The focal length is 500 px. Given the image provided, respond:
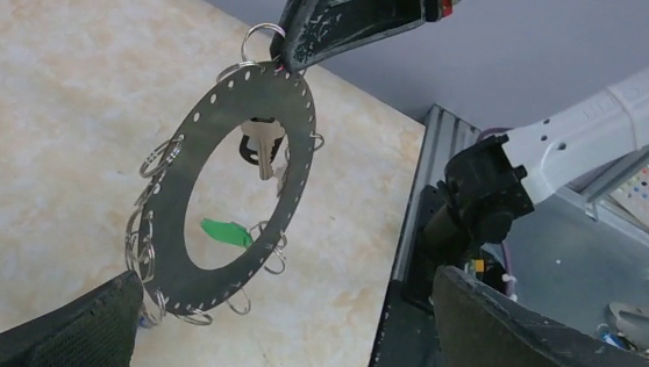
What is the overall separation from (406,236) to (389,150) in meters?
0.152

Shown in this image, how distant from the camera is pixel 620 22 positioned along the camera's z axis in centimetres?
70.4

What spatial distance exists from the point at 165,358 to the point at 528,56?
2.135ft

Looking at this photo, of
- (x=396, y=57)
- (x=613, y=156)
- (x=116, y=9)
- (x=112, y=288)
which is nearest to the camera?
(x=112, y=288)

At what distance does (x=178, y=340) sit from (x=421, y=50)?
58.3cm

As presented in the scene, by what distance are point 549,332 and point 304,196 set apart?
0.492 metres

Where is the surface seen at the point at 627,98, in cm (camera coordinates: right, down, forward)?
(26.8, -7.5, 46.8)

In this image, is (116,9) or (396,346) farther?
(116,9)

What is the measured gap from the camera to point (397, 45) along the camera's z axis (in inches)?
31.69

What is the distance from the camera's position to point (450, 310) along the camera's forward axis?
0.437 feet

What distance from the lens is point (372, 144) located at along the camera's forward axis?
70.5 cm

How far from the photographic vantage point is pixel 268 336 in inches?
17.46

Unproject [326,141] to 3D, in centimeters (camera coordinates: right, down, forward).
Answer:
(0.1, -5.5, 66.7)

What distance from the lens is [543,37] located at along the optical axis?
2.429 ft

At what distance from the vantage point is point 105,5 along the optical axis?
25.83 inches

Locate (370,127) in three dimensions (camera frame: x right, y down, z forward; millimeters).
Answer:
(64, -80, 732)

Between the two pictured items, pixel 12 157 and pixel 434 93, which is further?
pixel 434 93

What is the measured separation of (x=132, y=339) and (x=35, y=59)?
20.59 inches

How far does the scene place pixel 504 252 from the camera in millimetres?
652

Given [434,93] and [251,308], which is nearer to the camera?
[251,308]

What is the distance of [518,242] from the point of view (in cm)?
69.4

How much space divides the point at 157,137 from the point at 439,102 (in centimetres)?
48.4

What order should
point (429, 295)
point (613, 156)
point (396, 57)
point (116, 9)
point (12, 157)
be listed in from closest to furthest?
1. point (12, 157)
2. point (613, 156)
3. point (429, 295)
4. point (116, 9)
5. point (396, 57)
